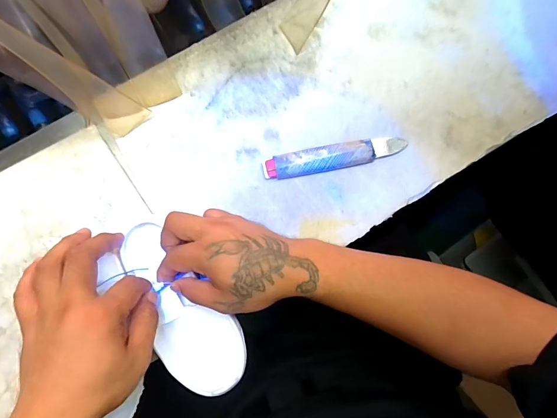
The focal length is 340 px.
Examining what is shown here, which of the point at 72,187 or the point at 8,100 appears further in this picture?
the point at 8,100

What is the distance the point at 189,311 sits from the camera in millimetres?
353

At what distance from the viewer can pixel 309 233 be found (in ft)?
1.26

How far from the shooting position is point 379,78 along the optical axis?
1.333ft

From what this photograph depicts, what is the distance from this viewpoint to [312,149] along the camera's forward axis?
386mm

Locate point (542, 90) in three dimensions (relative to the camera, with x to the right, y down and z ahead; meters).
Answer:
(0.314, -0.141, 0.406)

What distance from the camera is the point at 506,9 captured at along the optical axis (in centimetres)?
42.1

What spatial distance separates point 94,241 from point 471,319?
1.087 ft

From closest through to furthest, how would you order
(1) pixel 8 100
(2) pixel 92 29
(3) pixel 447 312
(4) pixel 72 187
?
1. (3) pixel 447 312
2. (2) pixel 92 29
3. (4) pixel 72 187
4. (1) pixel 8 100

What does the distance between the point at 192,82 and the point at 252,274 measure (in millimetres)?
243

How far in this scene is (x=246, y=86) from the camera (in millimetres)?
400

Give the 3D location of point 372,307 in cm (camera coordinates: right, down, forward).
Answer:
(8.3, 8.7, 30.0)

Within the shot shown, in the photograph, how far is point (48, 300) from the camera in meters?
0.27

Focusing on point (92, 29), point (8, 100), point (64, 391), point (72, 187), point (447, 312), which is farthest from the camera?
point (8, 100)

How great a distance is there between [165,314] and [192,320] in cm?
3.0

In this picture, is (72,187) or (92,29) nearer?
(92,29)

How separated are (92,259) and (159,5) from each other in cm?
34.4

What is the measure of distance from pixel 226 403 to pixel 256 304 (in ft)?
0.66

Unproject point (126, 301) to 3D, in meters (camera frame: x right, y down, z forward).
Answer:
(-0.126, 0.077, 0.280)

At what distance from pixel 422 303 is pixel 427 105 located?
238mm

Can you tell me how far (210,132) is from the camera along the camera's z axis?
15.44 inches

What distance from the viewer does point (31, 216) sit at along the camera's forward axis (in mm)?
371
